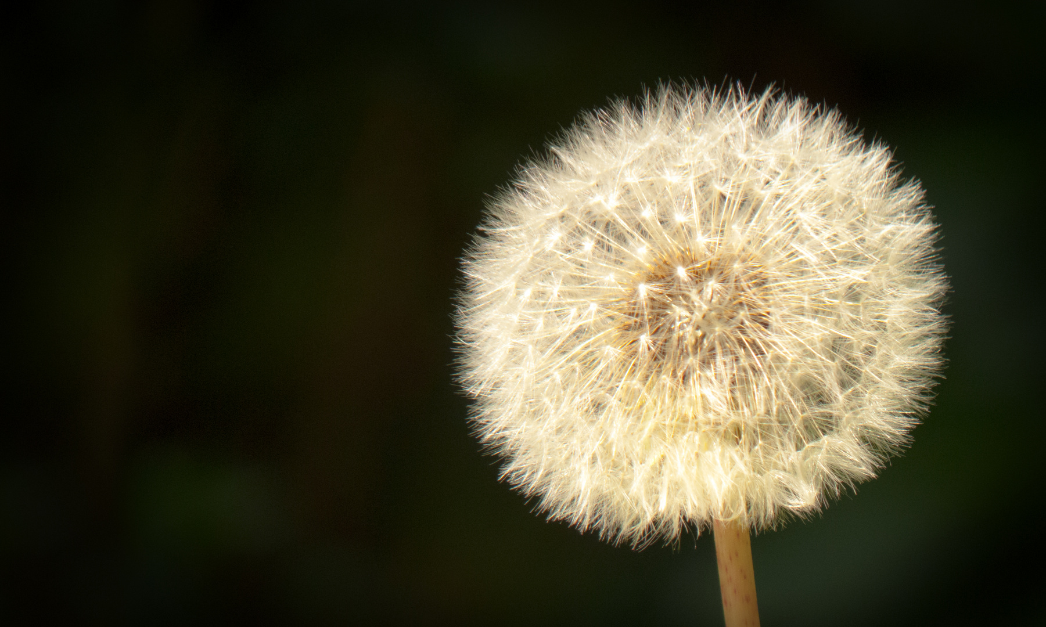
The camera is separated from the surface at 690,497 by 2 inches.
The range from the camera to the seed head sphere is 2 inches.
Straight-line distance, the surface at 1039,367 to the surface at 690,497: 2 inches.
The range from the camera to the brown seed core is 2 inches.
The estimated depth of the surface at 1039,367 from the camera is 3 inches.
